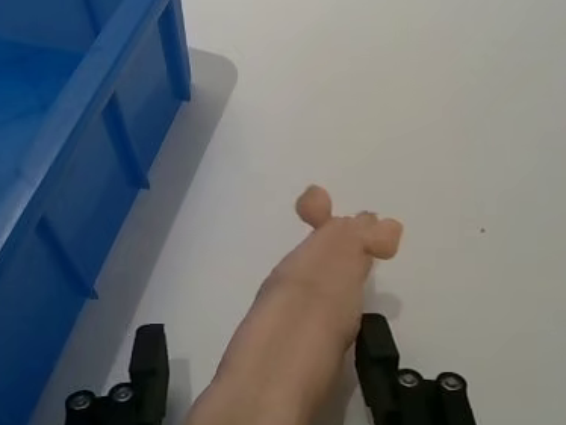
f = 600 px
Which is further off, the spot at <468, 369> or the pale pink doll near <300, 318>? spot at <468, 369>
Estimate how far the pale pink doll near <300, 318> lies from the white table near <550, 55> in the physical scene. In centimetres, please. No need to be exact. Leave out the unit. 20
I want to know how far the spot at <15, 325> is from the camera. In centimetres, please. No need to be exact. Leave out the unit. 16
Work out whether the white table near <550, 55> or the spot at <248, 412> is the more distant one. white table near <550, 55>
Camera distance of the spot at <83, 170>, in centimetres? No need to be exact. Leave out the unit. 18
is the spot at <324, 118> more distant from the lens than the spot at <97, 384>
Return a boolean. True
How far apart are the spot at <468, 369> and the spot at <248, 412> in real space, point to point, in centimetres? No need to be exact. Leave out the unit. 9
Give me the range from the camera to the spot at <419, 220>. In centimetres, please. No need to be exact. Leave out the unit. 23
